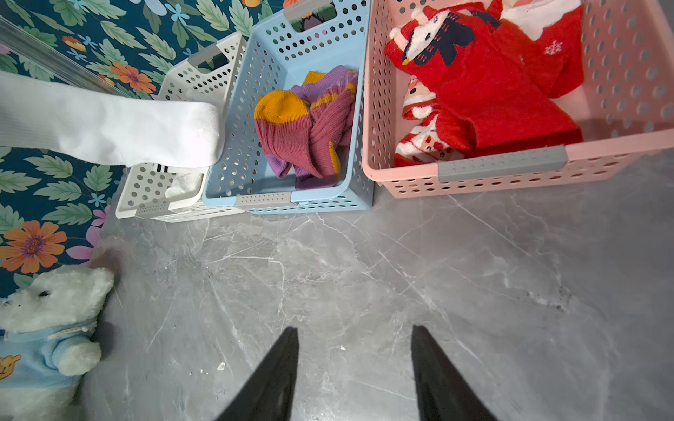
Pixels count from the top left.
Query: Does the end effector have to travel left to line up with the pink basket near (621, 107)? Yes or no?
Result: No
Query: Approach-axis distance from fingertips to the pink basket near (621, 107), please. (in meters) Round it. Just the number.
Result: 0.14
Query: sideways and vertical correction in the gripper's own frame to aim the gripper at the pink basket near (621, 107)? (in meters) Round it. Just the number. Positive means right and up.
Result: [0.22, 0.07]
